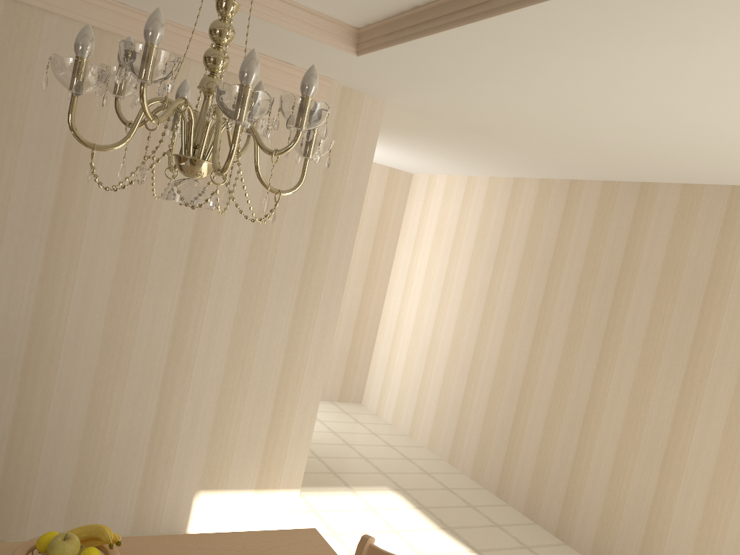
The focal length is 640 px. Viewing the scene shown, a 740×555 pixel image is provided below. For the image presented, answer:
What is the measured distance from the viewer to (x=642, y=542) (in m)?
3.88

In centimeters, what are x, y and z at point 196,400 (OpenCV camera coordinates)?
(-90, 64, 331)

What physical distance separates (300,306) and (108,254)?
3.37 ft

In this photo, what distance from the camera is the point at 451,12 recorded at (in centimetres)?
221

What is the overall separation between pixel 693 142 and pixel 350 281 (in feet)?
13.1

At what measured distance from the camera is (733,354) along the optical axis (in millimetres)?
3598

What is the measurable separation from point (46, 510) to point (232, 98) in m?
2.77

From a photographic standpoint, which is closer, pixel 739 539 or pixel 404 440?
pixel 739 539

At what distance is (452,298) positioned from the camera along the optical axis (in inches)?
229

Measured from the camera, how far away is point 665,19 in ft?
5.86

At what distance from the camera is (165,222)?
3.09 metres

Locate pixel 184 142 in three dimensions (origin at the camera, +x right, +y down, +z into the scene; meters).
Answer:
(-0.36, -0.26, 1.25)

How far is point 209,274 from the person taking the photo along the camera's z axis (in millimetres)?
3242

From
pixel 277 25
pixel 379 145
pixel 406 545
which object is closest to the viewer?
pixel 277 25

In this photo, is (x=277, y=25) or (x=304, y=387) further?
(x=304, y=387)

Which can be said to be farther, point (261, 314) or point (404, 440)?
point (404, 440)

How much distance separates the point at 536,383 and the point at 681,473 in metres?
1.25

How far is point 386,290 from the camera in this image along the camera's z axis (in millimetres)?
6770

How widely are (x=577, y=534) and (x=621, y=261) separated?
1855 mm

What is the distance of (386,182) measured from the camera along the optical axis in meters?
6.57

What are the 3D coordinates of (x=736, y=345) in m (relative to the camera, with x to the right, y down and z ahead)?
(2.06, 0.38, 3.59)

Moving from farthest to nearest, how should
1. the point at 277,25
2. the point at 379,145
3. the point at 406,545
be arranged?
the point at 379,145, the point at 406,545, the point at 277,25

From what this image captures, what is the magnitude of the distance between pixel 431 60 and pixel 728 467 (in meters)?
2.74
